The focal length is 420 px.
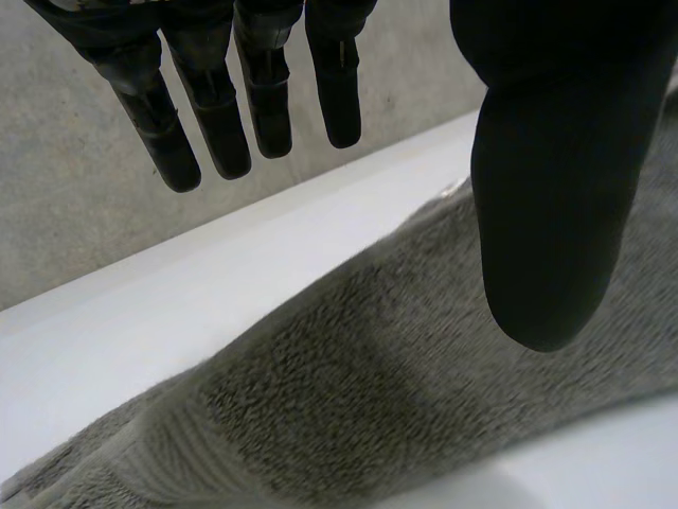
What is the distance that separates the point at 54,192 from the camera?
565 millimetres

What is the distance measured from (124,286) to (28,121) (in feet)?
0.841

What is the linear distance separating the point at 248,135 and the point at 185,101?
103 mm

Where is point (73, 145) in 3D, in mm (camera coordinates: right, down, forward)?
(-364, -153, 563)

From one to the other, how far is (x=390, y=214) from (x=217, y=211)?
1.086ft

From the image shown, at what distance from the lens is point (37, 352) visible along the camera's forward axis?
1.343 feet

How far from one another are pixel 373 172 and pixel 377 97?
20.2cm

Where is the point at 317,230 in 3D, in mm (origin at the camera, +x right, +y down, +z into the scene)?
(-26, -31, 478)

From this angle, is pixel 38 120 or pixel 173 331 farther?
pixel 38 120

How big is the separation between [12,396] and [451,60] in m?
0.835

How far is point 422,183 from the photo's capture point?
1.670ft

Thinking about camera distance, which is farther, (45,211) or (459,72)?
(459,72)

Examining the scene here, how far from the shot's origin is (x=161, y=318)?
0.396 m

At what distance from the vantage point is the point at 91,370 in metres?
0.348

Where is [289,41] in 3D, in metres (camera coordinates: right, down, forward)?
(-0.080, -0.345, 0.660)

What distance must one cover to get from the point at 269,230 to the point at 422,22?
20.25 inches

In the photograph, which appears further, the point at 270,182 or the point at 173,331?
the point at 270,182

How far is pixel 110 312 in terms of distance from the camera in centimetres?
44.8

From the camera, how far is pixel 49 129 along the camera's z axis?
21.54 inches

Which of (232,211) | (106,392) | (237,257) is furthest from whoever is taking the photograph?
(232,211)

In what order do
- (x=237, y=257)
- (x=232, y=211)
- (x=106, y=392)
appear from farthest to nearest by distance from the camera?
(x=232, y=211), (x=237, y=257), (x=106, y=392)

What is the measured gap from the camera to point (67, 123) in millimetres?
554

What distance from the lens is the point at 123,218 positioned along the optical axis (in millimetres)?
610
